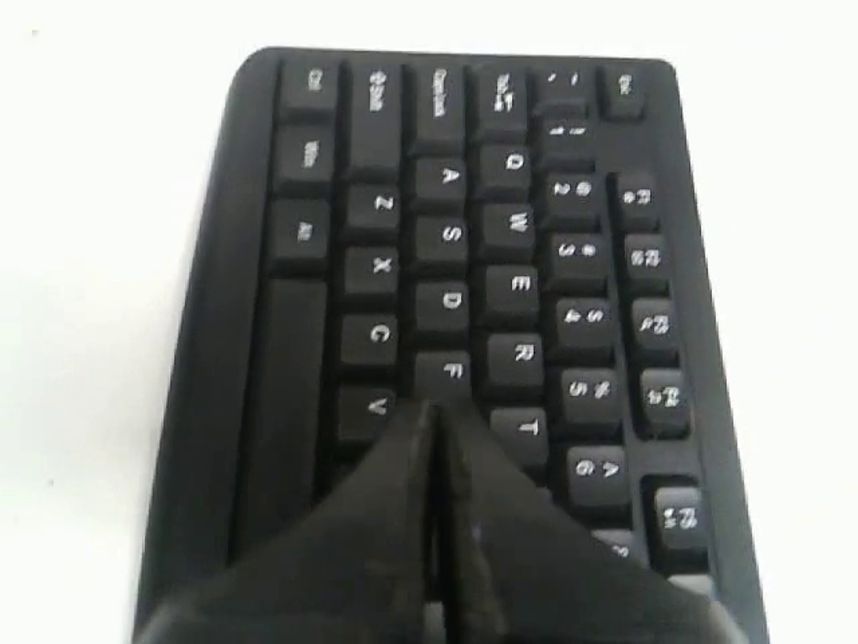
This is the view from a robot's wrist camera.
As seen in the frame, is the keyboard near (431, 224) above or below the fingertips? Above.
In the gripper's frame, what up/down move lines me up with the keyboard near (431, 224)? Up by 2.8 cm.
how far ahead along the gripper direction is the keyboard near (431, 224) 7.7 cm.
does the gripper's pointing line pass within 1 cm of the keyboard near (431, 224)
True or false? False.
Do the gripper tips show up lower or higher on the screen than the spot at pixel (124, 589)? Higher.
